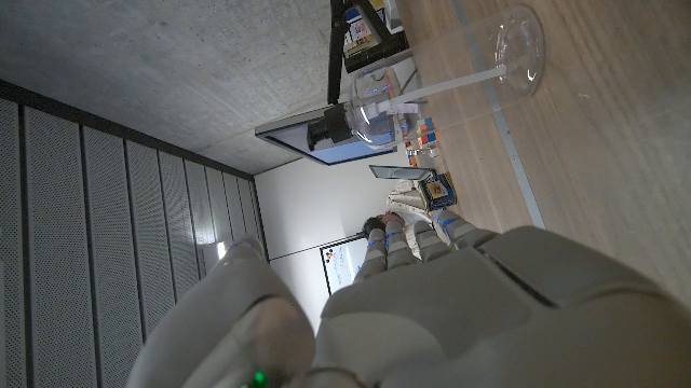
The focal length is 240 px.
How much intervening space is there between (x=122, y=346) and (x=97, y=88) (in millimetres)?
1145

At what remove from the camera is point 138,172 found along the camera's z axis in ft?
4.698

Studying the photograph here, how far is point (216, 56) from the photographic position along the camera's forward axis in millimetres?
1171

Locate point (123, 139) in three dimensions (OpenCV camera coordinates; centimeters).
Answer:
(-131.1, -36.0, 140.7)

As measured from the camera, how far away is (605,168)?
14.3 cm

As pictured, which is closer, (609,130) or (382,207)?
(609,130)

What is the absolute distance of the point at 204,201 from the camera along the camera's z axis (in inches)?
72.37

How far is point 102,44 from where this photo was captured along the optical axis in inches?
38.95

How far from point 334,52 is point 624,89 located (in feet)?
2.609

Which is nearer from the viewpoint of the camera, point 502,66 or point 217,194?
point 502,66

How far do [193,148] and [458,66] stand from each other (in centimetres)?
206.5

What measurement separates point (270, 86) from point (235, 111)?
30.3cm

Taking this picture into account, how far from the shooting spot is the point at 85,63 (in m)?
1.039

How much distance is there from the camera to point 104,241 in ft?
3.855

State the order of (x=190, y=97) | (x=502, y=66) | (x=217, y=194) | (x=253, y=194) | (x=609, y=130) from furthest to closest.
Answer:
(x=253, y=194)
(x=217, y=194)
(x=190, y=97)
(x=502, y=66)
(x=609, y=130)

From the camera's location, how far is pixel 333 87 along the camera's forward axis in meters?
0.846

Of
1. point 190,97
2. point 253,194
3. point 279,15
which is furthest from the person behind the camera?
point 253,194

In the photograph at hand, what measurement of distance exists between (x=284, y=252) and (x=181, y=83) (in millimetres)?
1498

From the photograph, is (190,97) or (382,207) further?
(382,207)

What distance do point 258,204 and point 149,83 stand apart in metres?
1.379

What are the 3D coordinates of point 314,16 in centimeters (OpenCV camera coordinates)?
(-14.9, -81.5, 111.9)

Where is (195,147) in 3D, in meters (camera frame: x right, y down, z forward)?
(-1.136, -0.409, 1.804)

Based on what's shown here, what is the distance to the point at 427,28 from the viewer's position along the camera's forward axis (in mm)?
398
